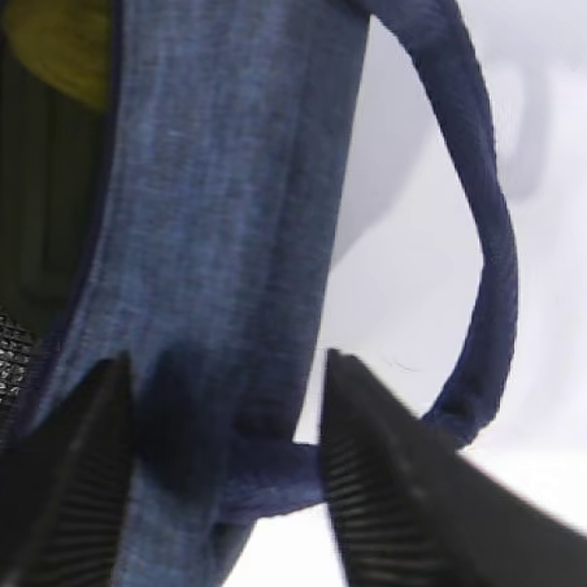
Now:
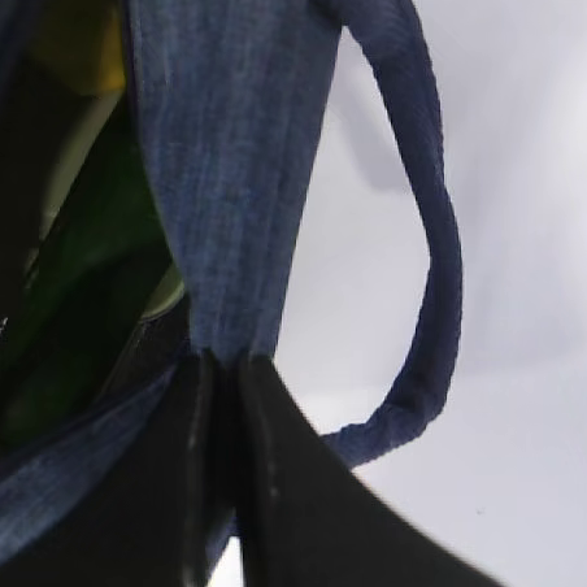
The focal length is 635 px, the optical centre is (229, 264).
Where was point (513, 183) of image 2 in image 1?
out of view
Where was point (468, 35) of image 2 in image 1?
out of view
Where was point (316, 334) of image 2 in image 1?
out of view
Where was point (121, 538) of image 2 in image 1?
on the gripper
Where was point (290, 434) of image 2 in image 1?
on the gripper
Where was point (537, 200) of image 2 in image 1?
out of view
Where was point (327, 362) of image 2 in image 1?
out of view
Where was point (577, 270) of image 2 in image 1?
out of view
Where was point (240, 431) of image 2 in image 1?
on the gripper
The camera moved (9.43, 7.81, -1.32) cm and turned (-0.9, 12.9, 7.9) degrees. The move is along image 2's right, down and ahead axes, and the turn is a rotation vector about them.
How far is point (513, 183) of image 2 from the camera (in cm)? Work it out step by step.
Same point in image 1: out of view, so can't triangulate
Depth by eye: about 30.9 cm
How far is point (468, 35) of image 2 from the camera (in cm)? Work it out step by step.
Same point in image 1: out of view, so can't triangulate
Depth by eye: about 31.3 cm
